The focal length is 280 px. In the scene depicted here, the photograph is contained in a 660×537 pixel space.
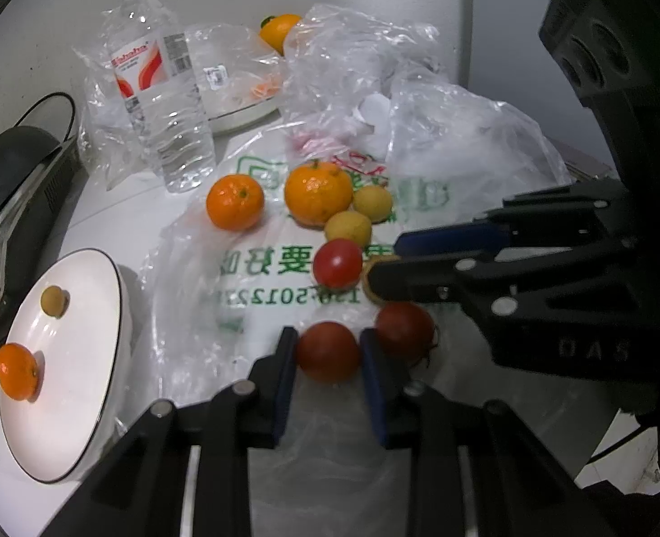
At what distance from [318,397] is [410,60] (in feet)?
0.814

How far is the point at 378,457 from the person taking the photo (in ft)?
0.310

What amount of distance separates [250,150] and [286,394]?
183 millimetres

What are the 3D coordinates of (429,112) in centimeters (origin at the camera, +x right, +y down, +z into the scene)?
(8.4, -13.1, 19.4)

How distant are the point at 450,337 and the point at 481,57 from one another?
0.578 m

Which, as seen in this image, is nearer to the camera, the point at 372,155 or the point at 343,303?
the point at 343,303

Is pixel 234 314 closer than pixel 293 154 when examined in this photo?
Yes

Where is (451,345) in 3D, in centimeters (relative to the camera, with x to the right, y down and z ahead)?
(6.1, 3.9, 12.6)

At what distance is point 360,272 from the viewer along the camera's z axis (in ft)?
0.469

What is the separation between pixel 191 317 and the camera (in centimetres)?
14.6

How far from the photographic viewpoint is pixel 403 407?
74 millimetres

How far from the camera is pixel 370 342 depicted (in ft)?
0.352

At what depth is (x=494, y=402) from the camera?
0.065 metres

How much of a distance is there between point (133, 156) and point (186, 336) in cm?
28.4

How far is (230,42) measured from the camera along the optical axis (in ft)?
0.766

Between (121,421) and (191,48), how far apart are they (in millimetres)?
361

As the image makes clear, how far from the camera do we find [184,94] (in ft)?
0.569

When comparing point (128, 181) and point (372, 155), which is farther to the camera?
point (128, 181)

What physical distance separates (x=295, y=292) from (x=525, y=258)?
118 millimetres

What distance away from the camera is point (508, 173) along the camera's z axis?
16.2 centimetres

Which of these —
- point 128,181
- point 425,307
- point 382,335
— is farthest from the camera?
point 128,181

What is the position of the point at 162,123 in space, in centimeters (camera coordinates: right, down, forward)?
(-14.1, -12.2, 17.6)

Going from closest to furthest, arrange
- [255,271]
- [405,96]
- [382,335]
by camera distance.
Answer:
1. [382,335]
2. [255,271]
3. [405,96]
